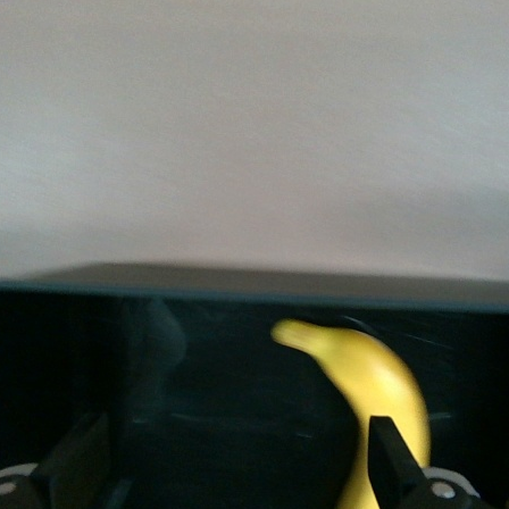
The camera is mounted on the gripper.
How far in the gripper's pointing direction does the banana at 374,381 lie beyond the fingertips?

9.3 cm.

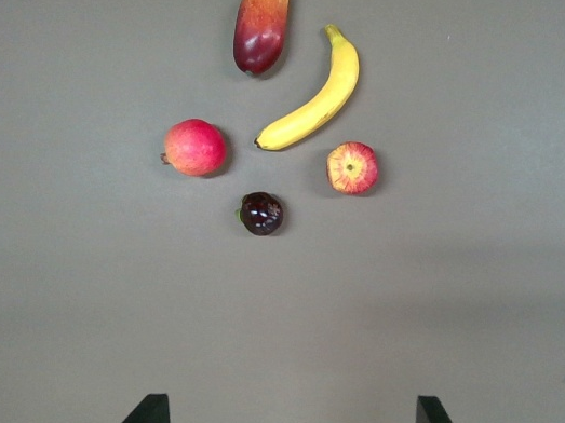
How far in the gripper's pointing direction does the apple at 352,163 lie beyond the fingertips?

39.1 cm.

